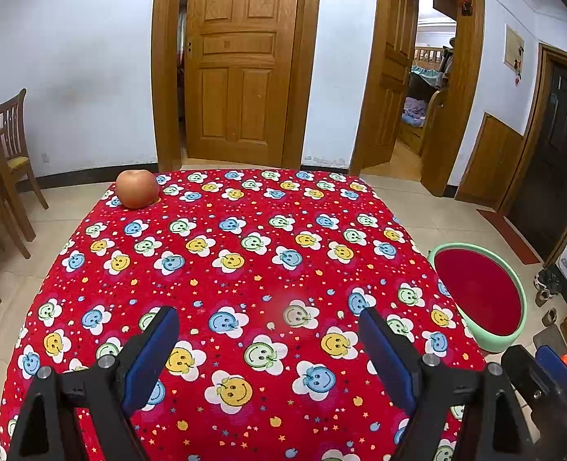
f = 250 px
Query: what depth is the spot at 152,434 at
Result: 4.9 inches or so.
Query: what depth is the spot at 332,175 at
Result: 20.9 inches or so.
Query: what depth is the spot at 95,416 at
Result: 1.5 inches or so.
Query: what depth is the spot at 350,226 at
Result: 15.1 inches or so.
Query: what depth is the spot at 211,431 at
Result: 5.5 inches or so.
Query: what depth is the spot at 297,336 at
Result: 8.8 inches or so.
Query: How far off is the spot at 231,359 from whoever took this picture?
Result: It's 7.7 inches away.
